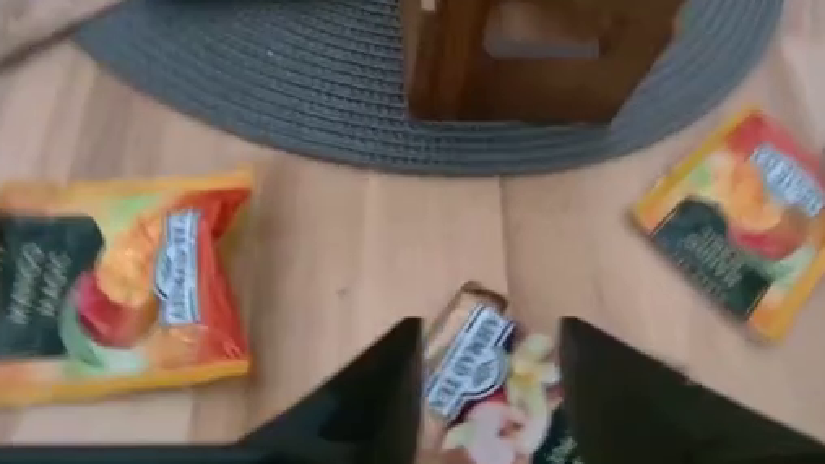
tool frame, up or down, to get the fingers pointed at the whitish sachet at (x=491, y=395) Down.
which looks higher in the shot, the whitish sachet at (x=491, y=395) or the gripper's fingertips The gripper's fingertips.
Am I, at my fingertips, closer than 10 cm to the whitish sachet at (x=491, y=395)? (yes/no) Yes.
